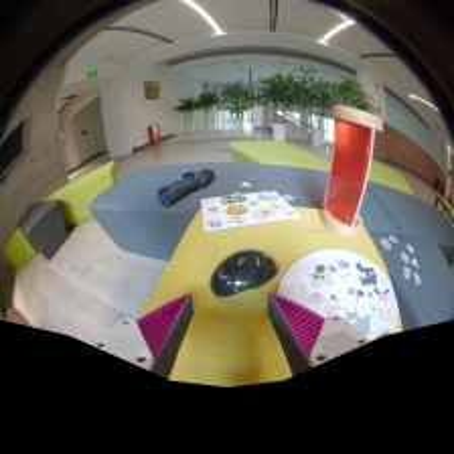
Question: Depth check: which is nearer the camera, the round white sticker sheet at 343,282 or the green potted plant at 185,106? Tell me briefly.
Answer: Should be the round white sticker sheet.

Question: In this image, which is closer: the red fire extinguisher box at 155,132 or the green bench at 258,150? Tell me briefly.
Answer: The green bench.

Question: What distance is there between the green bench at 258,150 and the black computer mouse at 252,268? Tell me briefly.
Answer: Somewhere around 102.2 centimeters.

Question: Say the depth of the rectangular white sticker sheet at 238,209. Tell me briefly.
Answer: The rectangular white sticker sheet at 238,209 sits about 40.8 centimeters away.

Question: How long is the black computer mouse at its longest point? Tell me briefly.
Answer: I'd say 8.9 centimeters.

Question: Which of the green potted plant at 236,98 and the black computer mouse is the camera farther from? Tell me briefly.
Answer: I'd go with the green potted plant.

